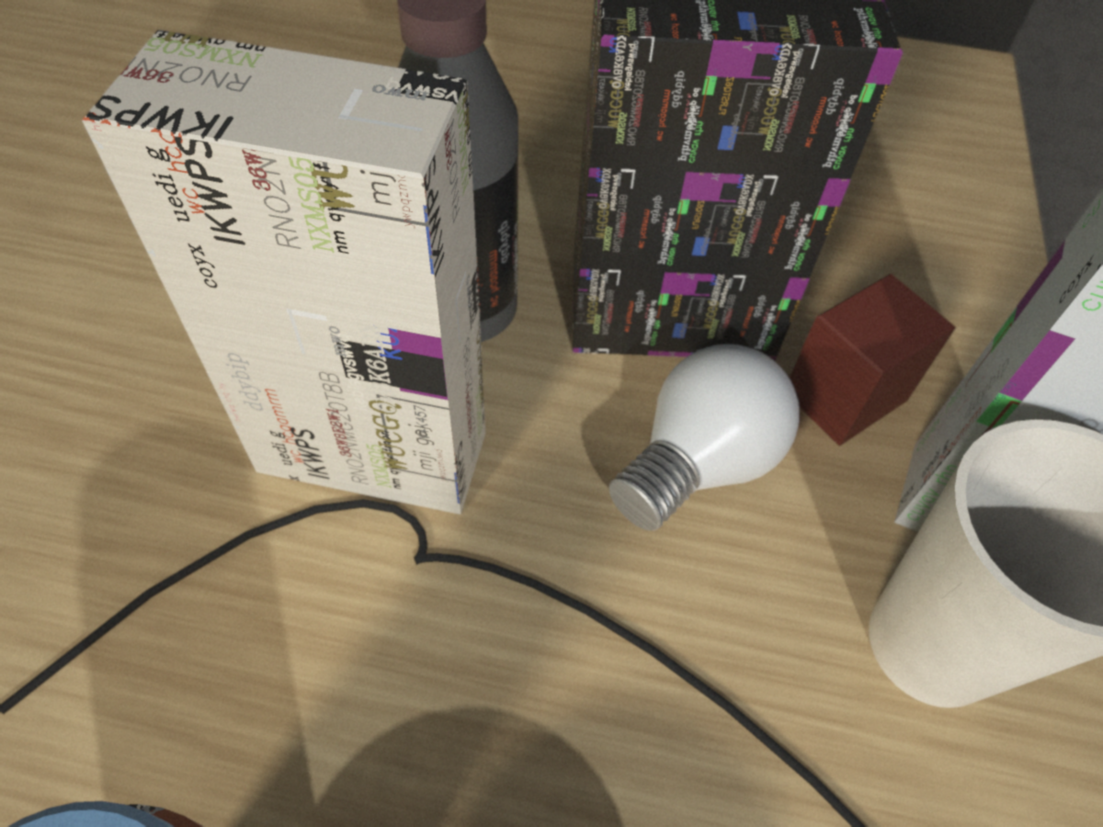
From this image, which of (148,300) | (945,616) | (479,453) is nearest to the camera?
(945,616)

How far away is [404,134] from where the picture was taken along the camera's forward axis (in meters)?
0.212

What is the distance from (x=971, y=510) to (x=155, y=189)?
0.901 ft

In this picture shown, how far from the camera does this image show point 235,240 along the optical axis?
0.778 feet

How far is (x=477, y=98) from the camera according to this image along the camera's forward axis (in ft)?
0.993

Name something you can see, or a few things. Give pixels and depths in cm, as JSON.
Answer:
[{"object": "block", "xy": [867, 357], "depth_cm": 33.4}, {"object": "cup", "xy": [1035, 538], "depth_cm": 29.2}]

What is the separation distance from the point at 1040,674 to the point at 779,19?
0.221 metres

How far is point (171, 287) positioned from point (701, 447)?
0.626 ft

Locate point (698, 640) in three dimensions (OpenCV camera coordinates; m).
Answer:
(0.056, 0.086, 0.323)

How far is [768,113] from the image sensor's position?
28.8cm

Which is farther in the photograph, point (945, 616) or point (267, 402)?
point (267, 402)

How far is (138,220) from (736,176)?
0.656 feet

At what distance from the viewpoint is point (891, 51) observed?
0.880 feet

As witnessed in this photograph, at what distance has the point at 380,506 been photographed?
34.6 cm

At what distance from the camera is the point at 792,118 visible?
28.9 centimetres

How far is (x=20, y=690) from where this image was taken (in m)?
0.300

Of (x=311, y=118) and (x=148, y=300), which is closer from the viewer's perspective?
(x=311, y=118)

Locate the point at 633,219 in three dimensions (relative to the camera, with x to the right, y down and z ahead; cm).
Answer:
(3.2, -7.5, 32.9)
